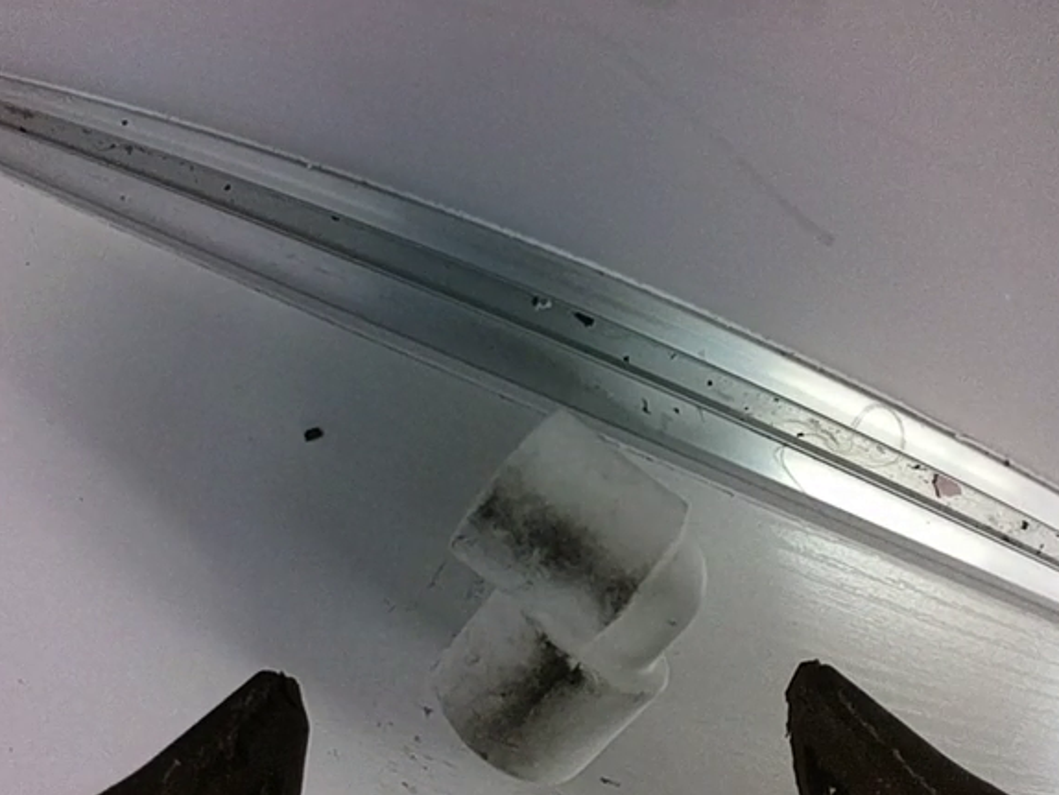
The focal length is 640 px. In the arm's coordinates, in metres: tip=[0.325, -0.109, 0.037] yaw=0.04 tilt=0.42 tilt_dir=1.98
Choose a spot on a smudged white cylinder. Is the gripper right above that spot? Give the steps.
Smudged white cylinder: pixel (574, 585)
Where the gripper would land: (561, 689)
Error right in the image ≈ 0.002 m
Error up in the image ≈ 0.020 m
Image right, in the arm's axes = (cos(yaw), sin(yaw)) = (cos(0.04), sin(0.04)) = (0.999, 0.040)
Image up, in the arm's axes = (-sin(yaw), cos(yaw)) = (-0.040, 0.999)
Move = error right × image right + error up × image up = 0.002 × (0.999, 0.040) + 0.020 × (-0.040, 0.999) = (0.001, 0.020) m
Target = tip + move = (0.325, -0.109) + (0.001, 0.020) = (0.326, -0.089) m
Length of the move = √(0.001² + 0.020²) = 0.02002 m
Lined up (within 0.02 m)? 0.02002 ≥ 0.02, so no
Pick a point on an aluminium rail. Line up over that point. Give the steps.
Aluminium rail: pixel (703, 391)
Where the gripper would land: (561, 689)
Error right in the image ≈ 0.025 m
Error up in the image ≈ 0.048 m
Image right, in the arm's axes = (cos(yaw), sin(yaw)) = (cos(0.04), sin(0.04)) = (0.999, 0.040)
Image up, in the arm's axes = (-sin(yaw), cos(yaw)) = (-0.040, 0.999)
Move = error right × image right + error up × image up = 0.025 × (0.999, 0.040) + 0.048 × (-0.040, 0.999) = (0.023, 0.049) m
Target = tip + move = (0.325, -0.109) + (0.023, 0.049) = (0.348, -0.060) m
Length of the move = √(0.023² + 0.049²) = 0.054 m
Already lined up (within 0.02 m)? 0.054 ≥ 0.02, so no
